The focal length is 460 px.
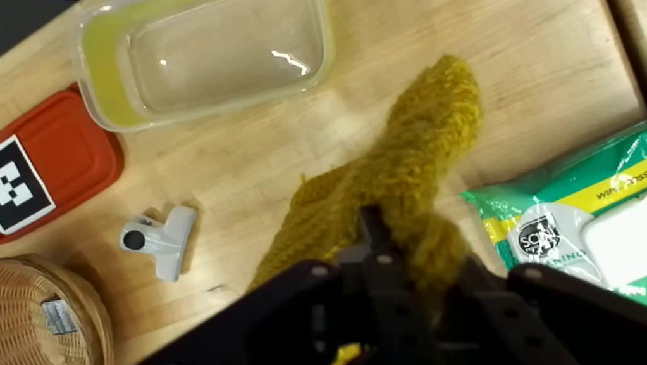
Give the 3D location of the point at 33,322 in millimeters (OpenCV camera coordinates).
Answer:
(-374, 181, 585)

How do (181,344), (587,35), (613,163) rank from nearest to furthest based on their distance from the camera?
(181,344) < (613,163) < (587,35)

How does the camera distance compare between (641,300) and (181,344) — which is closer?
(181,344)

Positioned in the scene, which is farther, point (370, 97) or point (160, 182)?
point (160, 182)

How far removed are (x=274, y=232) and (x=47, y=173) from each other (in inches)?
10.97

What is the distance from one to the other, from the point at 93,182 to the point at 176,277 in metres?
0.142

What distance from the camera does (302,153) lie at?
0.462 meters

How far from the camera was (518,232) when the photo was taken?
0.383m

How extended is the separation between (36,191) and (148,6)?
0.263 metres

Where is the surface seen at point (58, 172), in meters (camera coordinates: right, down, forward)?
(-0.303, -0.012, 0.525)

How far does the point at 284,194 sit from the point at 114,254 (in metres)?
0.230

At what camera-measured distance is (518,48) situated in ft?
1.309

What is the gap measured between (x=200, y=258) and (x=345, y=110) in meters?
0.231

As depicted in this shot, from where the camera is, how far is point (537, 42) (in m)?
0.394

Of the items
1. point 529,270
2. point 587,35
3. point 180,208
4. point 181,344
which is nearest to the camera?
point 181,344

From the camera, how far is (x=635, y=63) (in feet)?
1.262

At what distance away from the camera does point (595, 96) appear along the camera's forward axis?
0.392 m

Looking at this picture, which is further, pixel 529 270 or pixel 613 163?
pixel 613 163

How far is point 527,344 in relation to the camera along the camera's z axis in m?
0.088

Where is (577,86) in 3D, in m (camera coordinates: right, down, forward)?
(0.211, -0.080, 0.394)

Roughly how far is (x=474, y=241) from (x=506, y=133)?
10.4 cm

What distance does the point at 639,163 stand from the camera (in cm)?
34.7

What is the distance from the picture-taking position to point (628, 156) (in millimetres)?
349
